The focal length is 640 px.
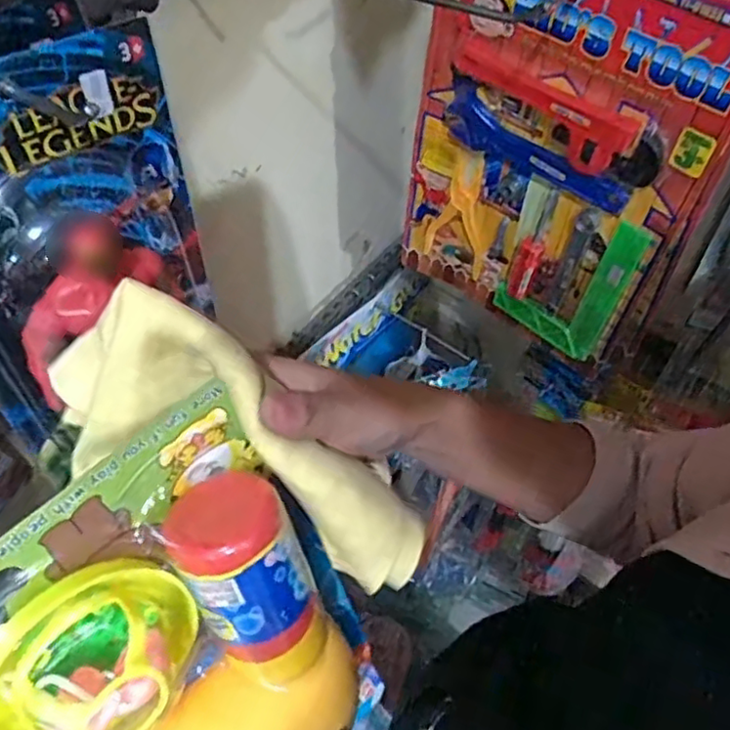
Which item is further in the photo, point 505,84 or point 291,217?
point 291,217

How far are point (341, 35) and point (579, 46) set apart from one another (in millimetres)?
299

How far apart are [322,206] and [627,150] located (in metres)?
0.402

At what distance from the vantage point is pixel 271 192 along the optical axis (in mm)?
676

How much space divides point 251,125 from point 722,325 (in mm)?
471

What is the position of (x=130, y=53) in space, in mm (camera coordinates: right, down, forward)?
(-112, -149, 301)

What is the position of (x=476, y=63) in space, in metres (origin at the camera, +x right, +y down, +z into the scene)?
(0.091, -0.248, 0.517)

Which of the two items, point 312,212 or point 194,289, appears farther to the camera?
point 312,212

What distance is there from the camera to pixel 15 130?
286 millimetres

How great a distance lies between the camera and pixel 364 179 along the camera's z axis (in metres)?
0.822

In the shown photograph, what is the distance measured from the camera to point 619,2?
0.420m

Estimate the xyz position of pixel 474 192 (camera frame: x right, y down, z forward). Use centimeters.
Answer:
(10.6, -16.9, 61.6)

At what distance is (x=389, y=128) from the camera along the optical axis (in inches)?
31.75

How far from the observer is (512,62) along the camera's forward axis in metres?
0.496

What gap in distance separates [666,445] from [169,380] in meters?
0.307

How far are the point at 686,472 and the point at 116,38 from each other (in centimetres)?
37.3

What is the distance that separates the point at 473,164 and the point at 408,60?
21.3cm

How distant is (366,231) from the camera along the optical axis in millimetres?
882

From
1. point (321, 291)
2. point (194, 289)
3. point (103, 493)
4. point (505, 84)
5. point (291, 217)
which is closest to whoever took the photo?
point (103, 493)

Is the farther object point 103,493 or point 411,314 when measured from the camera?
point 411,314

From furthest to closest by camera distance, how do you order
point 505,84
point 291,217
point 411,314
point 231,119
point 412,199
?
point 411,314 > point 291,217 > point 412,199 > point 231,119 > point 505,84

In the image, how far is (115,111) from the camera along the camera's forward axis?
313 mm

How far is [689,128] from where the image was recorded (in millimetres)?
436
